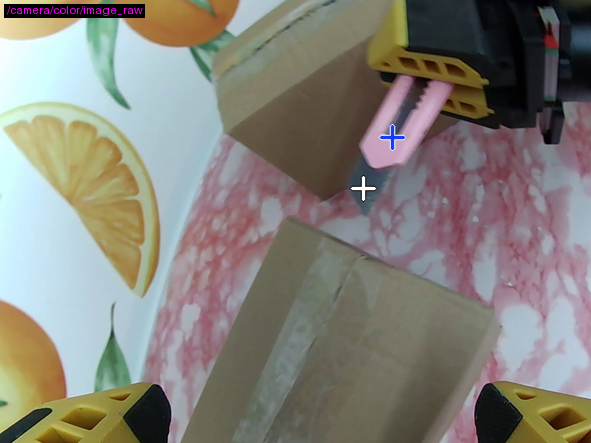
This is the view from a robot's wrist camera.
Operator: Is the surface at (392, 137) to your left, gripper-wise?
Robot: no
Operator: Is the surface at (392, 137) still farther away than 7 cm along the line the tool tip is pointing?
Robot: yes
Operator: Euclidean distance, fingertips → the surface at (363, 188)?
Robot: 11 cm
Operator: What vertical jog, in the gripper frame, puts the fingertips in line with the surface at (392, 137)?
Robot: up: 5 cm
